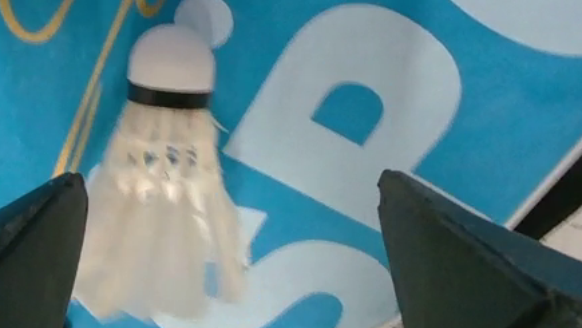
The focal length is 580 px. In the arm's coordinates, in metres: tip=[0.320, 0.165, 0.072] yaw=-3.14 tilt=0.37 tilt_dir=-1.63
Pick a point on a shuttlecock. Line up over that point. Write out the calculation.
Shuttlecock: at (163, 184)
Spot straight below the gripper: (228, 84)
Error right in the image ≈ -0.020 m
Error up in the image ≈ -0.019 m
Image right, in the arm's axes = (cos(yaw), sin(yaw)) = (cos(-3.14), sin(-3.14)) = (-1.000, -0.002)
Image up, in the arm's axes = (-sin(yaw), cos(yaw)) = (0.002, -1.000)
Move = error right × image right + error up × image up = -0.020 × (-1.000, -0.002) + (-0.019) × (0.002, -1.000) = (0.020, 0.019) m
Target = tip + move = (0.320, 0.165) + (0.020, 0.019) = (0.340, 0.184) m
Length of the move = √(0.020² + 0.019²) = 0.028 m
Lined up to begin with (within 0.02 m)? 0.028 ≥ 0.02, so no
